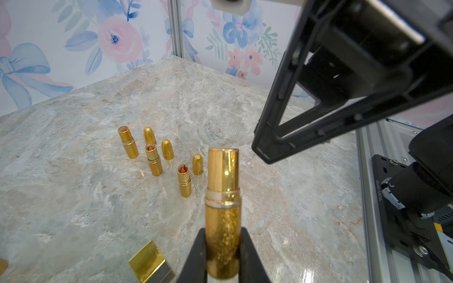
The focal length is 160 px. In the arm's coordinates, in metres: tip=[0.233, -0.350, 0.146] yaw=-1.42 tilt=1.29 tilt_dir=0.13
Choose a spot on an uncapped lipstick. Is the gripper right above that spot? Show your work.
Uncapped lipstick: at (223, 220)
Going straight down, the gripper lands at: (223, 233)
Error right in the image ≈ -0.003 m
Error up in the image ≈ -0.005 m, after correcting for the viewing angle (in raw pixels, the point is above the landing spot)
Image right, in the arm's axes = (cos(yaw), sin(yaw)) = (cos(-1.42), sin(-1.42)) = (0.150, -0.989)
Image up, in the arm's axes = (-sin(yaw), cos(yaw)) = (0.989, 0.150)
Move = error right × image right + error up × image up = -0.003 × (0.150, -0.989) + (-0.005) × (0.989, 0.150) = (-0.005, 0.002) m
Target = tip + move = (0.233, -0.350) + (-0.005, 0.002) = (0.228, -0.348) m
Length of the move = √((-0.005)² + 0.002²) = 0.005 m
Lined up (within 0.02 m)? 0.005 < 0.02, so yes
